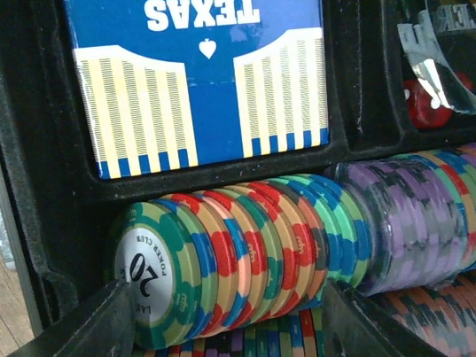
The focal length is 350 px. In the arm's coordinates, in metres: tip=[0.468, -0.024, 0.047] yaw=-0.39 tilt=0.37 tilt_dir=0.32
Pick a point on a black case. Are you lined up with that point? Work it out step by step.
Black case: pixel (6, 7)
Going straight down, the gripper lands at: (228, 301)
Gap right in the picture ≈ -0.046 m
Gap up in the picture ≈ 0.073 m
Picture right, in the arm's axes = (cos(yaw), sin(yaw)) = (cos(-0.39), sin(-0.39)) = (0.925, -0.380)
Picture up, in the arm's axes = (-sin(yaw), cos(yaw)) = (0.380, 0.925)
Move = gap right × picture right + gap up × picture up = -0.046 × (0.925, -0.380) + 0.073 × (0.380, 0.925) = (-0.015, 0.085) m
Target = tip + move = (0.468, -0.024) + (-0.015, 0.085) = (0.453, 0.061) m
Length of the move = √((-0.015)² + 0.085²) = 0.086 m
Lined up (within 0.02 m)? 0.086 ≥ 0.02, so no
